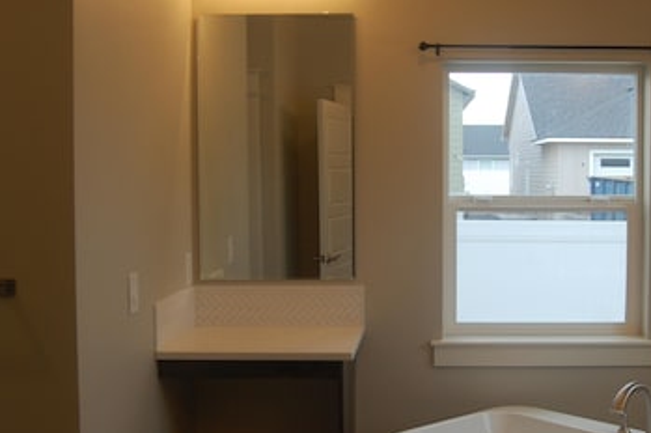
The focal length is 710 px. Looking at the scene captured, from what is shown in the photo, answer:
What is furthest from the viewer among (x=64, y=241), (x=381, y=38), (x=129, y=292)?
(x=381, y=38)

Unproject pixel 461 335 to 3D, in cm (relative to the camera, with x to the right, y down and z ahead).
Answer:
(60, 52, 308)

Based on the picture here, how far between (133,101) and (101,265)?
57 cm

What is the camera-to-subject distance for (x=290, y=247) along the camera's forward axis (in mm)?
3078

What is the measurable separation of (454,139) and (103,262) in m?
1.52

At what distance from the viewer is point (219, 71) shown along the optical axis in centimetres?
305

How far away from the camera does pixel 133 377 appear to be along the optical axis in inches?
98.7

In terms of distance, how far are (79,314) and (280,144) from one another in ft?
3.97

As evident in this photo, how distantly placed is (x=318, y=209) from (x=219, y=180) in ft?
1.41

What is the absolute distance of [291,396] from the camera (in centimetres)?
314

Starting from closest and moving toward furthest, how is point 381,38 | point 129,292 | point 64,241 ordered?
1. point 64,241
2. point 129,292
3. point 381,38

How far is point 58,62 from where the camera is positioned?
6.74 feet

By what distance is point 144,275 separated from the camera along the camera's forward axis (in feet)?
8.52

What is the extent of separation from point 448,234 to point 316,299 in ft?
2.07

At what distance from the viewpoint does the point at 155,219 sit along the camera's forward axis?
2.69 metres

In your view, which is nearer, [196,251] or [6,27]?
[6,27]

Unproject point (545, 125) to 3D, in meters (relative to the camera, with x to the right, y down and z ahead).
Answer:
(0.96, -0.39, 2.99)

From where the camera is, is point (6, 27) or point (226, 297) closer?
point (6, 27)

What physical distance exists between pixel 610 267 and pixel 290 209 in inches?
56.2

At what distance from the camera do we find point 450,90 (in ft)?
9.90

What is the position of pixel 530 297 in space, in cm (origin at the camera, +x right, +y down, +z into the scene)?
(91, 36, 307)

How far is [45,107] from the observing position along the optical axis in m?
2.06

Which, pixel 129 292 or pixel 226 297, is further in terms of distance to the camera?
pixel 226 297
